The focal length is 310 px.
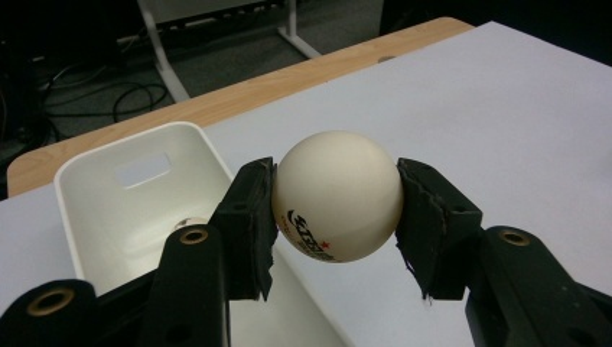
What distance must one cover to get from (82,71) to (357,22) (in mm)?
1665

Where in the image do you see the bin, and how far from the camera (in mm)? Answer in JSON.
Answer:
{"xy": [94, 188], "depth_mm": 230}

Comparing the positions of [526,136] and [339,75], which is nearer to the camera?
[526,136]

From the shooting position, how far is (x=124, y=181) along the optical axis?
31.6 cm

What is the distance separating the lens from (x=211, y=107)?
44.1 cm

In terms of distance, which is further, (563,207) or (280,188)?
(563,207)

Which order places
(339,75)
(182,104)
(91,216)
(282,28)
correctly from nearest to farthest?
(91,216) → (182,104) → (339,75) → (282,28)

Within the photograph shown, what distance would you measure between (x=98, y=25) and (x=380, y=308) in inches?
62.70

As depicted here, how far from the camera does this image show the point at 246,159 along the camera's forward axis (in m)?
0.345

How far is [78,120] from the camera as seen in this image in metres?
1.410

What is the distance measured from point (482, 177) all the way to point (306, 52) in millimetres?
1584

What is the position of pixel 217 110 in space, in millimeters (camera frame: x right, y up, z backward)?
(-124, 89, -438)

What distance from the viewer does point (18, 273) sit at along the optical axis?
257 mm

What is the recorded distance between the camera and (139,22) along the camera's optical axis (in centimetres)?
171.9

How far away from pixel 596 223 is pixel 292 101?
1.152 ft

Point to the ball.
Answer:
(337, 197)

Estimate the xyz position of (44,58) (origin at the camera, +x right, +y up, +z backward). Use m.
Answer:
(-1.391, 0.615, -1.651)

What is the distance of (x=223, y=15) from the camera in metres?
2.004

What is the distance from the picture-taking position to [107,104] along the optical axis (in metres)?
1.484
